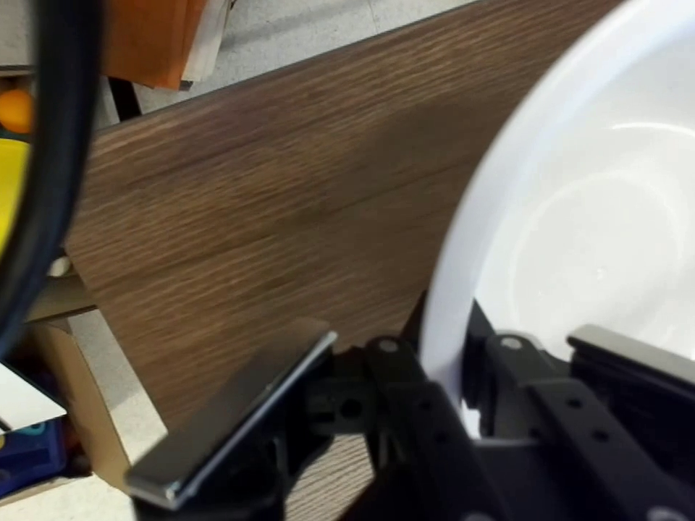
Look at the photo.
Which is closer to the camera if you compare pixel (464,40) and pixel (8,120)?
pixel (464,40)
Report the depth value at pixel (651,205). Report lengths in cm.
18.7 cm
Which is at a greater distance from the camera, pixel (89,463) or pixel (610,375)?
pixel (89,463)
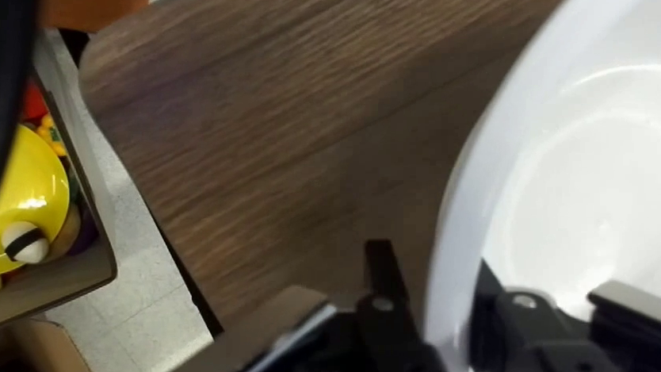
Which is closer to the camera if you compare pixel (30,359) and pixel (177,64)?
pixel (177,64)
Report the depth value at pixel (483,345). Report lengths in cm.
11.4 cm
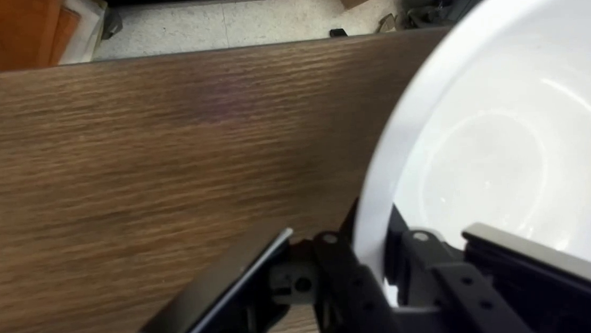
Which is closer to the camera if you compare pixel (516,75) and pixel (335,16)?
pixel (516,75)
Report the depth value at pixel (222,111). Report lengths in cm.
17.9 cm
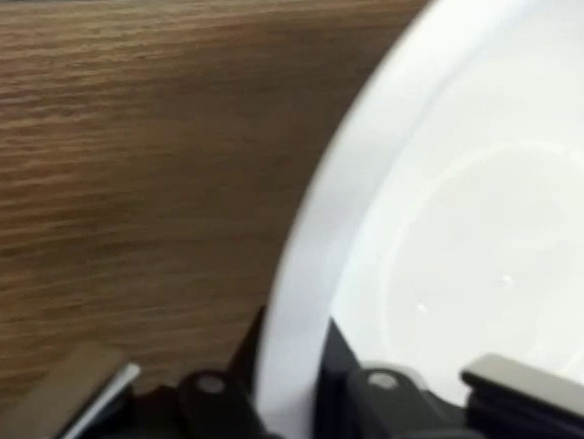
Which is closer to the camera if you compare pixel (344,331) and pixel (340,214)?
pixel (340,214)
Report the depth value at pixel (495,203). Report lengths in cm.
20.0 cm
